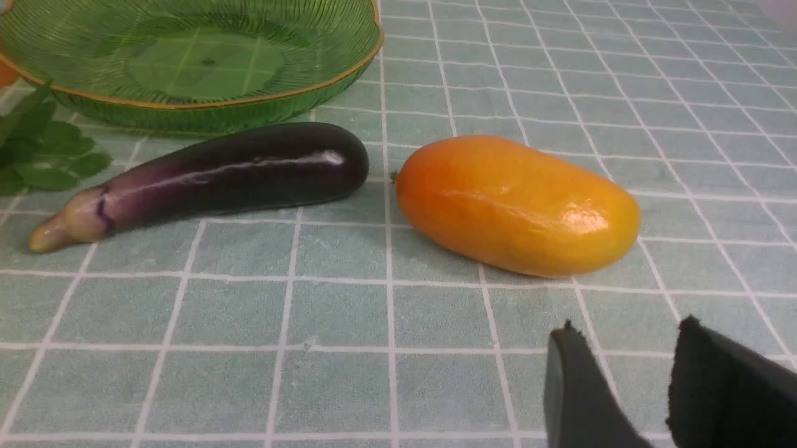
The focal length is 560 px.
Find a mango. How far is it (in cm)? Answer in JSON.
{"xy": [517, 205], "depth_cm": 26.1}
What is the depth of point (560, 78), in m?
0.46
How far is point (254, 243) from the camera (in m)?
0.29
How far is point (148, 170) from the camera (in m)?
0.28
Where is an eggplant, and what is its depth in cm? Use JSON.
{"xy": [237, 168], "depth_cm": 28.6}
